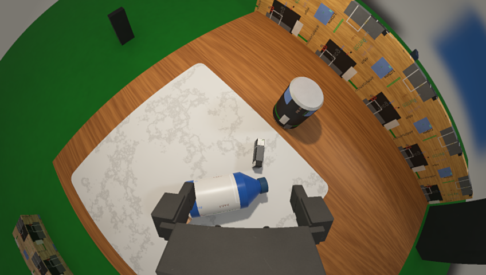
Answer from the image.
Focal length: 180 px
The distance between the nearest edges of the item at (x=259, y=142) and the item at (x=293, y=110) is 60mm.
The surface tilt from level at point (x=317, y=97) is 0°.
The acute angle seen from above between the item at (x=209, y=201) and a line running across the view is 12°.
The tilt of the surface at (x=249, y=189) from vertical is 55°.
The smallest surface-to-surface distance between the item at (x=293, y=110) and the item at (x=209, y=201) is 126mm.
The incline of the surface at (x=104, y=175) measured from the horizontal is 0°.
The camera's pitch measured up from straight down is 19°.
